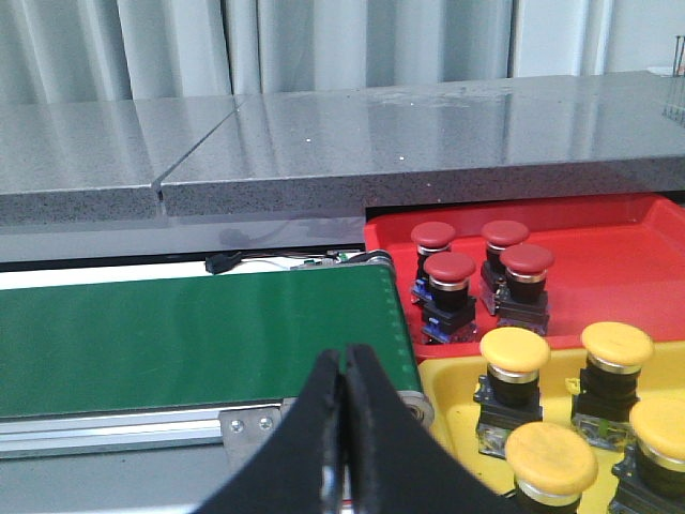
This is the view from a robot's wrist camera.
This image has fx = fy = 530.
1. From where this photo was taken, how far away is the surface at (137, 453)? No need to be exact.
around 30cm
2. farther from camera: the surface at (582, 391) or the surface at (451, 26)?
the surface at (451, 26)
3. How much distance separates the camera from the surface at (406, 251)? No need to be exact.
around 58cm
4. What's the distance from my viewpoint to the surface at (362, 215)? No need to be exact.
around 59cm
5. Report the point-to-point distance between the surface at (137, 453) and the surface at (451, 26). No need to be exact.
around 111cm
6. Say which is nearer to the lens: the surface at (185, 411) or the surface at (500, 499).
the surface at (500, 499)
